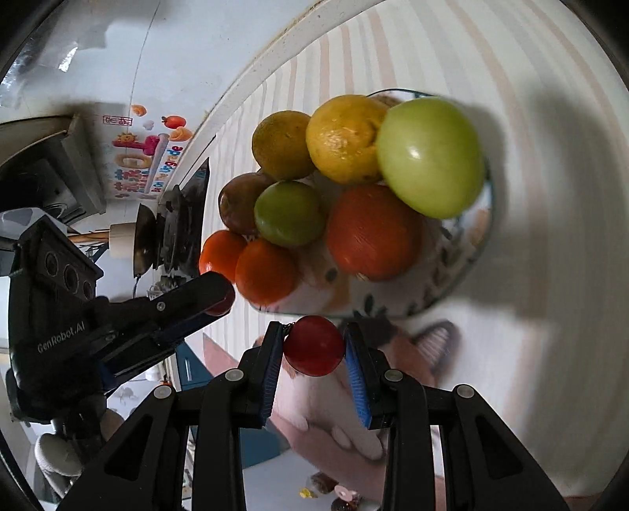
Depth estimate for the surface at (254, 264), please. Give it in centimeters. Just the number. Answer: 20.5
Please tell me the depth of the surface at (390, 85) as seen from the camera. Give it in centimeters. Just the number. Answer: 16.0
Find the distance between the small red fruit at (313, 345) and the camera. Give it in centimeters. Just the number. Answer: 11.6
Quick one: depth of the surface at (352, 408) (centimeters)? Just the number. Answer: 18.7
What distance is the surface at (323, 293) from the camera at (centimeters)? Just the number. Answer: 19.7
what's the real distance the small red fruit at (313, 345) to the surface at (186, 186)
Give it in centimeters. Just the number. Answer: 73.0
